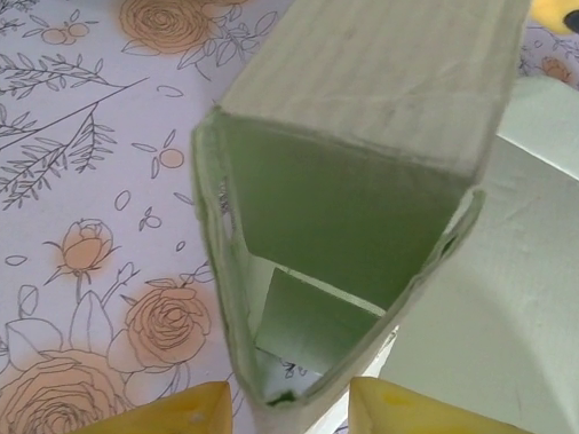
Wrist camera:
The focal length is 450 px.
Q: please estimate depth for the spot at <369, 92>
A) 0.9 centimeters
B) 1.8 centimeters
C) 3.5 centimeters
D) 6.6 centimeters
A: D
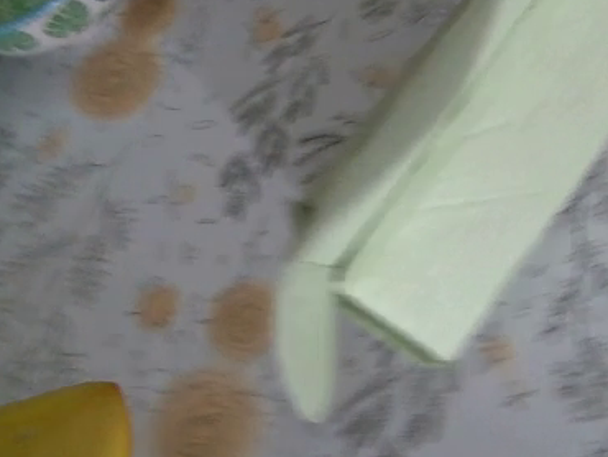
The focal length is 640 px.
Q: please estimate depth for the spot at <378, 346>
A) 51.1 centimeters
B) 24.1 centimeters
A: B
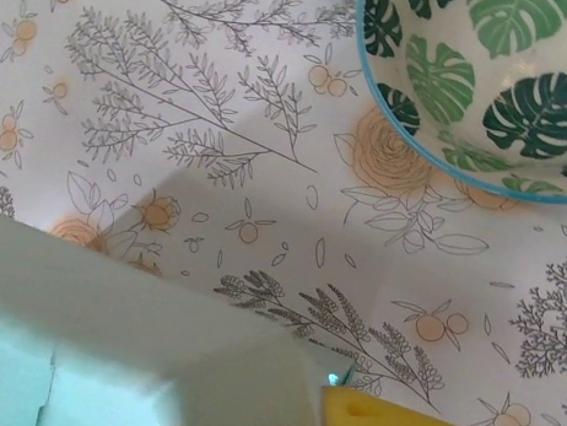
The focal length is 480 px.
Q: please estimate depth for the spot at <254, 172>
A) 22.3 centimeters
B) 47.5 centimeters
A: A
